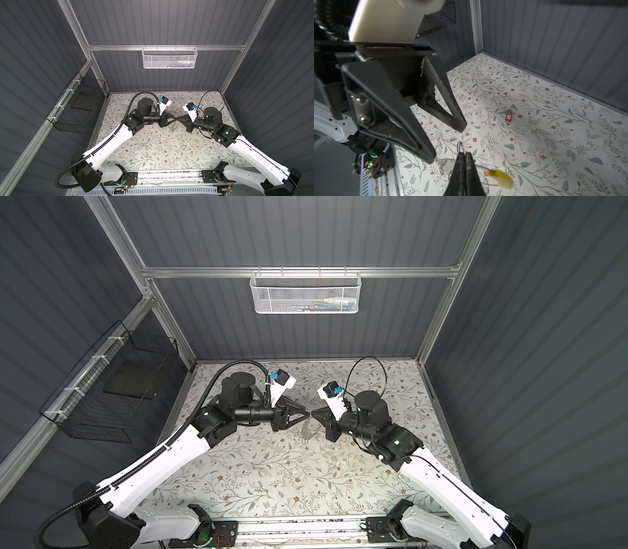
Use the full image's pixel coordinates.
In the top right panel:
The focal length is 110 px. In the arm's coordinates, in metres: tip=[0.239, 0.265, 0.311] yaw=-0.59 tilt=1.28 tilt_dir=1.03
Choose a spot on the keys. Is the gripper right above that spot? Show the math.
Keys: pixel (508, 115)
Spot straight below the gripper: (464, 158)
Offset right in the picture ≈ 0.138 m
Offset up in the picture ≈ 0.237 m
Picture right, in the arm's axes = (cos(yaw), sin(yaw)) = (cos(-0.59), sin(-0.59)) = (0.831, -0.556)
Picture up, in the arm's axes = (-sin(yaw), cos(yaw)) = (0.556, 0.831)
Move = offset right × picture right + offset up × picture up = 0.138 × (0.831, -0.556) + 0.237 × (0.556, 0.831) = (0.246, 0.120) m
Goal = tip + move = (0.239, 0.265) + (0.246, 0.120) = (0.485, 0.385) m
Distance to move = √(0.246² + 0.120²) = 0.274 m
Lined up (within 0.02 m)? 0.274 ≥ 0.02, so no
